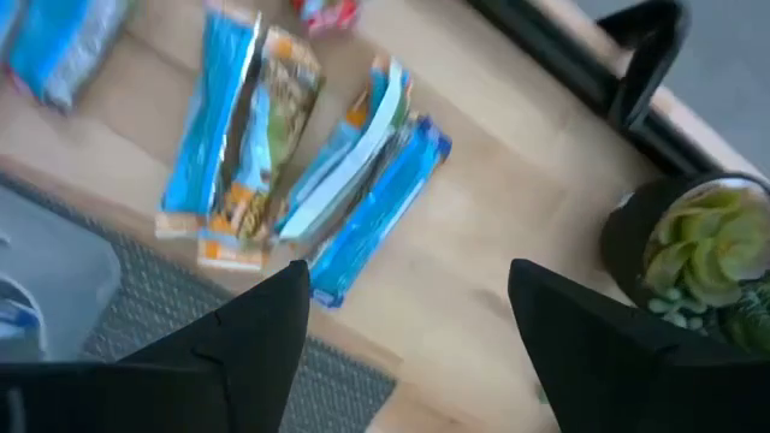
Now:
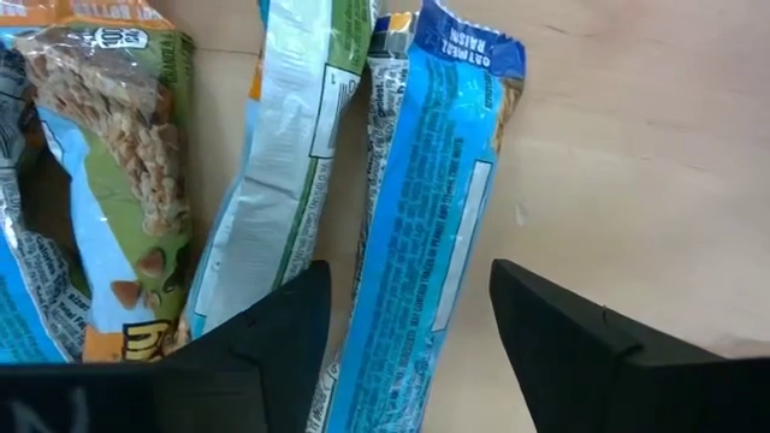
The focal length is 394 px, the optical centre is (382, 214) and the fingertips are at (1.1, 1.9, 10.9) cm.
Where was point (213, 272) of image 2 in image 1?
[309, 184]
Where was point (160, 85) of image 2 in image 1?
[311, 96]
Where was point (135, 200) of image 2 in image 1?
[285, 140]
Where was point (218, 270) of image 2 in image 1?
[314, 186]
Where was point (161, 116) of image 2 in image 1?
[306, 108]
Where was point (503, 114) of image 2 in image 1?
[436, 165]
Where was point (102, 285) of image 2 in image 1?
[256, 167]
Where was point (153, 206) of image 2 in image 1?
[289, 145]
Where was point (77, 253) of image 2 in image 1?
[238, 150]
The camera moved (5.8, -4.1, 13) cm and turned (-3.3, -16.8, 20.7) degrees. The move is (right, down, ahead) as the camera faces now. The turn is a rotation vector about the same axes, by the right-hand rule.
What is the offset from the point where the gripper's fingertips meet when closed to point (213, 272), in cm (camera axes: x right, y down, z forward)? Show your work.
Same point in image 1: (309, 184)
Lens distortion: small
Corrected for the turn = (309, 184) rotated by (3.3, 16.8, -20.7) degrees = (413, 169)
Disparity in x = 413 − 213 = 200 px
Pixels from centre = 413 − 382 = 31 px
Depth = (focal length × move right − pixels from centre × move ahead) ÷ disparity = (394 × 5.8 − 31 × 13) ÷ 200 = (2285.2 − 403) ÷ 200 = 1882.2 ÷ 200 = 9.4 cm
Right of the camera = (x − centre x) × depth ÷ focal length = (213 − 382) × 9.4 ÷ 394 = -4.0 cm
Down from the camera = (y − centre y) × depth ÷ focal length = (272 − 214) × 9.4 ÷ 394 = 1.4 cm
From the fingertips = (right, down, depth) − fingertips = (-4.0, 1.4, 9.4) − (1.1, 1.9, 10.9) = (-5.1, -0.5, -1.5) cm
Between the fingers? no
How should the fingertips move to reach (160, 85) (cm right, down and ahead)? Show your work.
Same point in image 1: (311, 96)
Lens distortion: small
Corrected for the turn = (311, 96) rotated by (3.3, 16.8, -20.7) degrees = (384, 87)
Disparity in x = 384 − 160 = 224 px
Pixels from centre = 384 − 382 = 2 px
Depth = (focal length × move right − pixels from centre × move ahead) ÷ disparity = (394 × 5.8 − 2 × 13) ÷ 224 = (2285.2 − 26) ÷ 224 = 2259.2 ÷ 224 = 10.1 cm
Right of the camera = (x − centre x) × depth ÷ focal length = (160 − 382) × 10.1 ÷ 394 = -5.7 cm
Down from the camera = (y − centre y) × depth ÷ focal length = (85 − 214) × 10.1 ÷ 394 = -3.3 cm
From the fingertips = (right, down, depth) − fingertips = (-5.7, -3.3, 10.1) − (1.1, 1.9, 10.9) = (-6.8, -5.2, -0.8) cm
Between the fingers? no
